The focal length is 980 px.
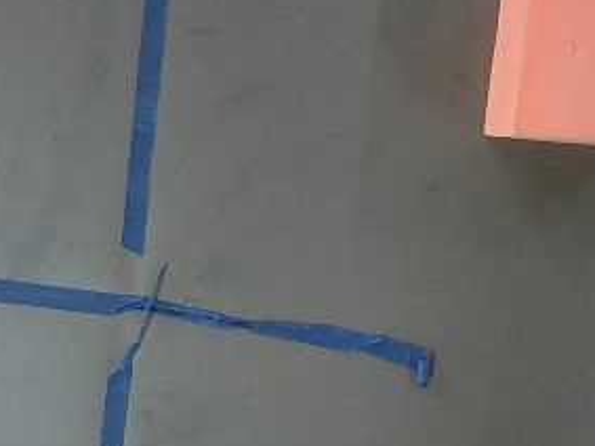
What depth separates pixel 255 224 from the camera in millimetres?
419

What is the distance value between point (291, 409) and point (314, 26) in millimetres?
164

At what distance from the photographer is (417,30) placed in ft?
1.339

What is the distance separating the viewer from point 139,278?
0.422 meters

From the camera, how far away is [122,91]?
415 millimetres

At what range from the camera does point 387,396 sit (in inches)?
16.69

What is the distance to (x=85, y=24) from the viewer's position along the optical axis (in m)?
0.413

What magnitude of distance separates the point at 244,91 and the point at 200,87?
0.061ft

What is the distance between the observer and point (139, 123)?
16.38 inches

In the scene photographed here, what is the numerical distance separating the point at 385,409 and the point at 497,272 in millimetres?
77

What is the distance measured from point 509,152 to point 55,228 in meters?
0.196

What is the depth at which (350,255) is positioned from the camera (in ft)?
1.373

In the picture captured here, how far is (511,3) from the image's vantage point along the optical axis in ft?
1.251

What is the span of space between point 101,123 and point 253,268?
0.088m

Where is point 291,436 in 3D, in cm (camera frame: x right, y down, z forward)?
(-0.3, 9.4, 42.7)

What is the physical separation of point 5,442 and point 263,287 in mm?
134

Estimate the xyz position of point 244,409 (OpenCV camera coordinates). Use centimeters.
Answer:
(-2.3, 8.2, 42.7)

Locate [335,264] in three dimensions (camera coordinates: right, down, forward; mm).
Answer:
(16, 18, 419)
